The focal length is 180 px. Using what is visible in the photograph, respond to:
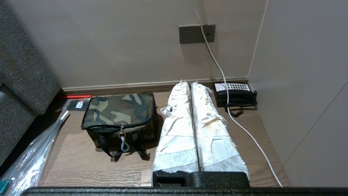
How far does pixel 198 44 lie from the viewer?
91.2 centimetres

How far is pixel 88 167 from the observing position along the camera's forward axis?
31.49 inches

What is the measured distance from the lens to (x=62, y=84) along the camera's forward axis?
1.091 m

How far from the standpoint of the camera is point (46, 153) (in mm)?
848

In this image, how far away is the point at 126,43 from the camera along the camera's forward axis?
90.0 cm

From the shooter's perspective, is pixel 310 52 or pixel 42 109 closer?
pixel 310 52

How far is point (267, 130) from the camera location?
33.90 inches

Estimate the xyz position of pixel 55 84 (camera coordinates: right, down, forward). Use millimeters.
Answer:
(-688, -86, 1007)

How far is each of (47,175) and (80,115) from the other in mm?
355

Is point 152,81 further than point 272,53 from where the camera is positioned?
Yes

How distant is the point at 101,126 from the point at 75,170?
10.05 inches

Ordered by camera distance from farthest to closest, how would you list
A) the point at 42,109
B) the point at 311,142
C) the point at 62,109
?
the point at 62,109 > the point at 42,109 > the point at 311,142

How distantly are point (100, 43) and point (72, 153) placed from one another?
1.870 feet

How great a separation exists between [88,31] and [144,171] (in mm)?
717

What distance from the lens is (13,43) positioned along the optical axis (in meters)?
0.762

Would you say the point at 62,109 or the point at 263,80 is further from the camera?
the point at 62,109

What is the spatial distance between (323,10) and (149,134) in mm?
751

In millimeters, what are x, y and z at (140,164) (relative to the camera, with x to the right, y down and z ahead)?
(-155, 297, 793)

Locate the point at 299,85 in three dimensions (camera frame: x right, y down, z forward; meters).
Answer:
(0.446, -0.050, 0.613)

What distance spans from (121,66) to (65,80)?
1.269 feet

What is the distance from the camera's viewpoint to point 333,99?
479mm

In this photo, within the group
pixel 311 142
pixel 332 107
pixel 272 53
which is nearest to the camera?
pixel 332 107

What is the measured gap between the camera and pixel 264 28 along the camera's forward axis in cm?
82.0
